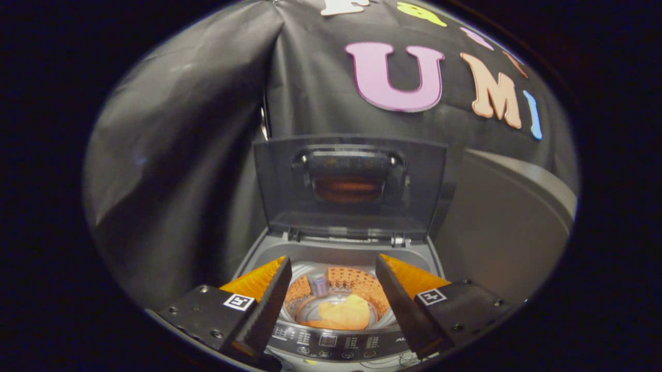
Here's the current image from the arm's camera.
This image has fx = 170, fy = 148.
How much distance lies between the spot at 213,264 and the spot at 368,122, point to point?
(1) 60 cm
(2) 33 cm
(3) 109 cm
1

Is the spot at 282,188 nearer to the point the photo was taken from than the spot at 368,122?
(1) Yes
(2) No
1

What is the Euclidean distance between the spot at 266,106 and the spot at 400,115?
(1) 76 cm
(2) 39 cm
2

Estimate depth: the spot at 213,264.
(1) 31 cm
(2) 14 cm
1

Is the spot at 276,214 more distant from the camera than 23 cm?
(1) Yes
(2) No
1

Say the depth of the spot at 214,211.
(1) 66 cm
(2) 32 cm
(3) 46 cm
2

